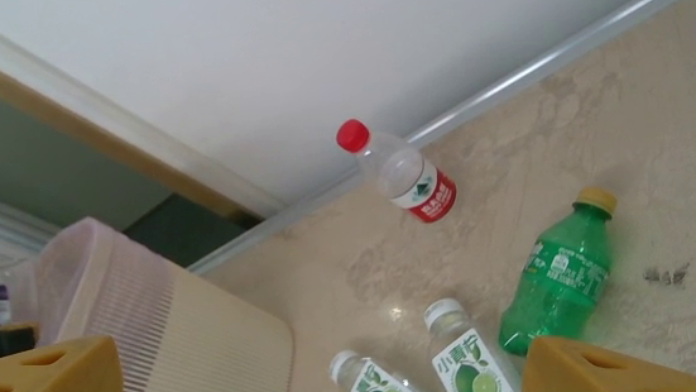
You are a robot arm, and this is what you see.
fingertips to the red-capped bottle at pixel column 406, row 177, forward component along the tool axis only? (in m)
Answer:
about 0.403 m
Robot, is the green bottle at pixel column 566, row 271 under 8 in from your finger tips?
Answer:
no
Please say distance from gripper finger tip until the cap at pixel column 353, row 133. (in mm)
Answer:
about 409 mm
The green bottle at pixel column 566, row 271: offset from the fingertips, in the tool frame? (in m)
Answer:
0.195 m to the right, 0.170 m down, 0.254 m forward
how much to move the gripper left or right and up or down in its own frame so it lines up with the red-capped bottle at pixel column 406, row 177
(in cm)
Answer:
8.7 cm to the right, 16.1 cm down
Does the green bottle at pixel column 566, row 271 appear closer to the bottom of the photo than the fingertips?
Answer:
no
